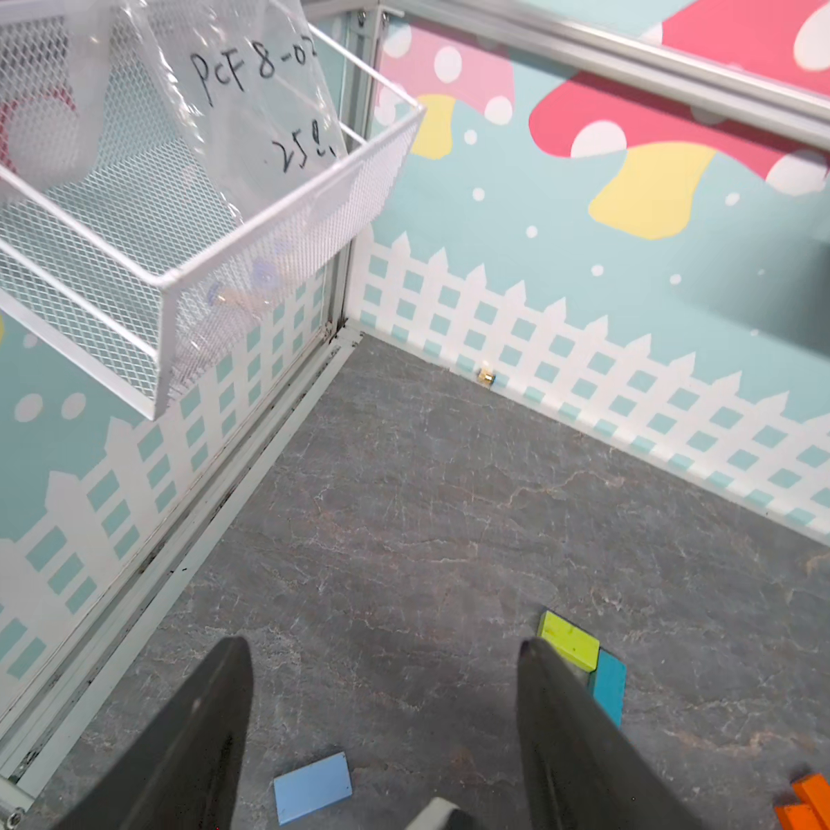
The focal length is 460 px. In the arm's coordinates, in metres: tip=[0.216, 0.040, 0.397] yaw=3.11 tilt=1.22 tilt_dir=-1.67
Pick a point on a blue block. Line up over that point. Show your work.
Blue block: at (312, 788)
Going straight down, the gripper lands at: (294, 809)
Gap right in the picture ≈ 0.013 m
Gap up in the picture ≈ 0.012 m
Picture right, in the arm's axes = (cos(yaw), sin(yaw)) = (cos(3.11), sin(3.11)) = (-1.000, 0.032)
Picture up, in the arm's axes = (-sin(yaw), cos(yaw)) = (-0.032, -1.000)
Move = gap right × picture right + gap up × picture up = 0.013 × (-1.000, 0.032) + 0.012 × (-0.032, -1.000) = (-0.013, -0.012) m
Target = tip + move = (0.216, 0.040) + (-0.013, -0.012) = (0.203, 0.028) m
Distance to move = √((-0.013)² + (-0.012)²) = 0.018 m
Lined up already (within 0.02 m)? 0.018 < 0.02, so yes
